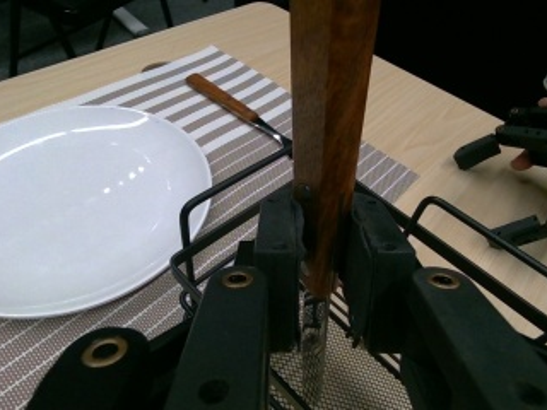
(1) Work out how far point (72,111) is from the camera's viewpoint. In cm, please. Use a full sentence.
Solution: Relative to the camera, point (72,111) sits at a depth of 33.0 centimeters.
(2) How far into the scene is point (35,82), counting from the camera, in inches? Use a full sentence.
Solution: Point (35,82) is at a depth of 15.2 inches.
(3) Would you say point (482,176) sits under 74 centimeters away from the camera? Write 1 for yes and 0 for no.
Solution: 1
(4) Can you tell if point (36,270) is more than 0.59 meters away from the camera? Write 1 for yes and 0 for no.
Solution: 0
